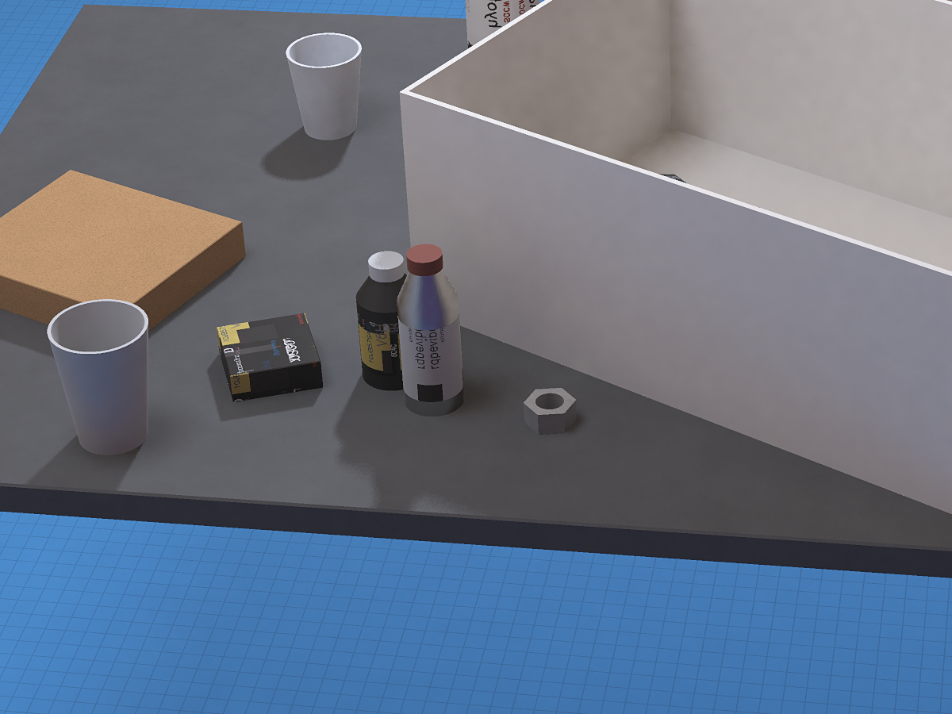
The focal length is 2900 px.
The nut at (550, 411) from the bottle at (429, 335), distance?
About 0.12m.
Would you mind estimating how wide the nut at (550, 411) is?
About 0.04m.
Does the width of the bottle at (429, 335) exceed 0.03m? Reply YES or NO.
YES.
